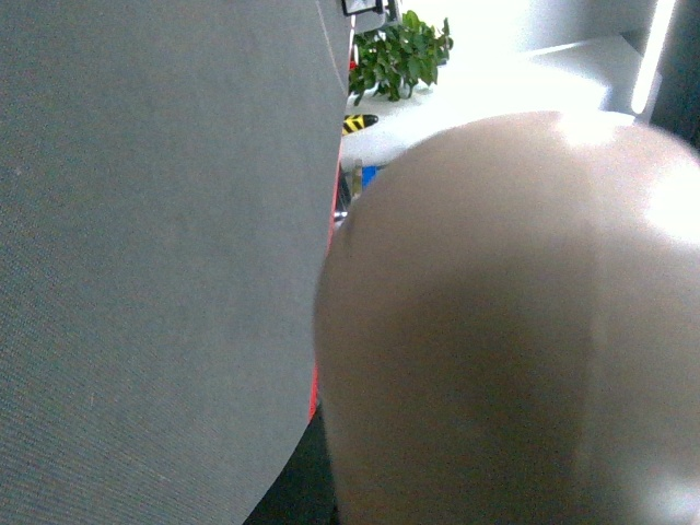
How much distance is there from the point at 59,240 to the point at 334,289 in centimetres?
23.2

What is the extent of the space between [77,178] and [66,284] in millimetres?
65

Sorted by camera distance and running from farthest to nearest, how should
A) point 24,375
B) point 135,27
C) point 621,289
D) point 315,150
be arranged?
1. point 315,150
2. point 135,27
3. point 24,375
4. point 621,289

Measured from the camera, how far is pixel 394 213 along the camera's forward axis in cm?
6.6

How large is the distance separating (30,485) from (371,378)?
0.740ft

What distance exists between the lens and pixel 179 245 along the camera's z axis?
355mm

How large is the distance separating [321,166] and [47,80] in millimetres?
640

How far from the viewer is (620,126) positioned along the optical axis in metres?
0.07

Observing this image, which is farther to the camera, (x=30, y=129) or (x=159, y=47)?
(x=159, y=47)

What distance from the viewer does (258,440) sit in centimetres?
43.4

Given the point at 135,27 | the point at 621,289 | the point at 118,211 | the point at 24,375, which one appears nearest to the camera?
the point at 621,289

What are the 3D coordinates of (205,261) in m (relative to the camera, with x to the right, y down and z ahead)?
(-0.136, -0.011, 0.388)

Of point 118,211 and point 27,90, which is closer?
point 27,90

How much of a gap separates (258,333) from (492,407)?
17.31 inches

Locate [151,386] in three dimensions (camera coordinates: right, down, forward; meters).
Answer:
(-0.139, 0.075, 0.294)

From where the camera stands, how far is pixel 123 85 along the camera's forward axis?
316 mm

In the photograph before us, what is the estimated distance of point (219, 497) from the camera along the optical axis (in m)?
0.35

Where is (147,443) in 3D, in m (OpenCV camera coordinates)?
(-0.136, 0.109, 0.282)

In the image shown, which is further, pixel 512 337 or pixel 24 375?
pixel 24 375

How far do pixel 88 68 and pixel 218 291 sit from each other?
0.642 feet

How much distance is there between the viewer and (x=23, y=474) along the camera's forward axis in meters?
0.20

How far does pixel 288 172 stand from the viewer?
26.65 inches

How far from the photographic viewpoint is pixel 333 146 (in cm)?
100.4
